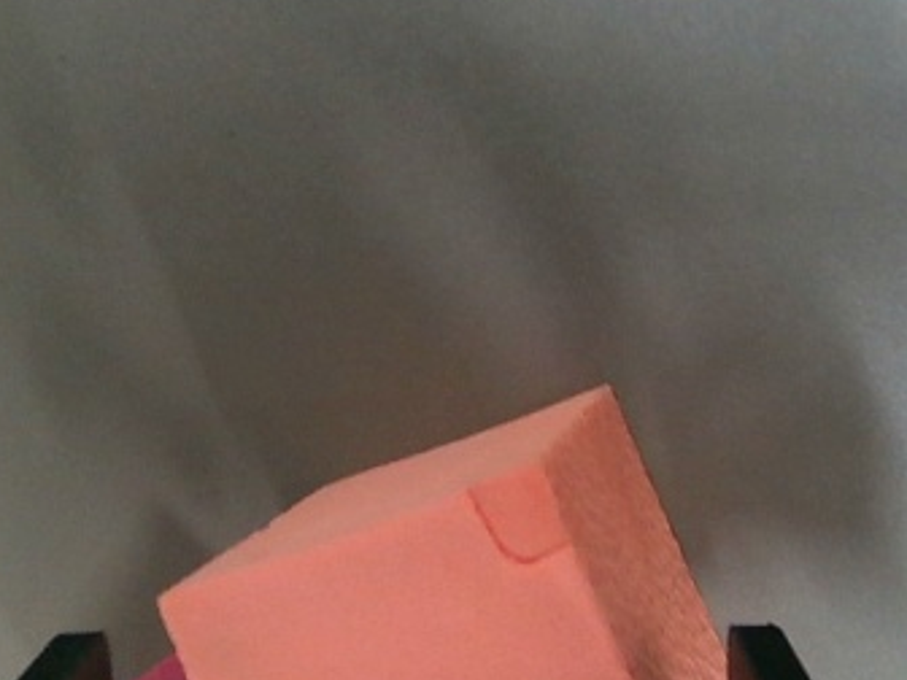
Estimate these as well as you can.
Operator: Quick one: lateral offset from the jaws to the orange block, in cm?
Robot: 0.7 centimeters right
